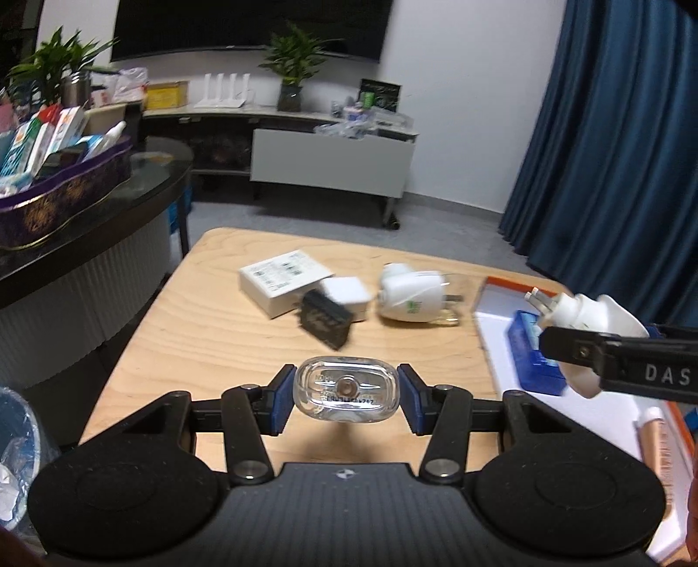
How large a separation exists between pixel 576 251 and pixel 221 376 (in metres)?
1.48

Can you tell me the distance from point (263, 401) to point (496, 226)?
2.00 metres

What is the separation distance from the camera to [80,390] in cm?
39.4

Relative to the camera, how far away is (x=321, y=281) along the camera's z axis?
31.2 centimetres

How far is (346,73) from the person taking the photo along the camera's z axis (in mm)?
1309

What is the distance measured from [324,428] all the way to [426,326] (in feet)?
0.52

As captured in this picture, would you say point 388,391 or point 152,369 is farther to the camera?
point 152,369

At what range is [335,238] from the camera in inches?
50.42

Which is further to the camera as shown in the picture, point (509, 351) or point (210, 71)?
point (210, 71)

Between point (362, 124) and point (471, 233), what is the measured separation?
0.85m

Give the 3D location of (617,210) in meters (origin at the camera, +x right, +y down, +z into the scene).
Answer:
(1.093, -0.357, 0.945)

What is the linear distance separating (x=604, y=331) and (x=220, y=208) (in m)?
1.44

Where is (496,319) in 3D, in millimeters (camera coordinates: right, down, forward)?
(174, 25, 354)

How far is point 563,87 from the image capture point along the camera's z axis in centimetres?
110.7

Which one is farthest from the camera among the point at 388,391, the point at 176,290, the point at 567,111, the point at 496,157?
the point at 496,157

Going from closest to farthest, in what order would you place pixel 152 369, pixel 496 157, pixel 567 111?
pixel 152 369, pixel 567 111, pixel 496 157

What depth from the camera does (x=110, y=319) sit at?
15.32 inches

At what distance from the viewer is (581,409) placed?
0.26 meters

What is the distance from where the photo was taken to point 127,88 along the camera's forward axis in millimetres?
959

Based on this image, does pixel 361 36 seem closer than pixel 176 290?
No

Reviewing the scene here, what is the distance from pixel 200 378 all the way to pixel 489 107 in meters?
1.80

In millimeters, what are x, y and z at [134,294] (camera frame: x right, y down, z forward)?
(-341, -7, 437)

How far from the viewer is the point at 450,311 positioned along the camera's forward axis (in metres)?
0.34
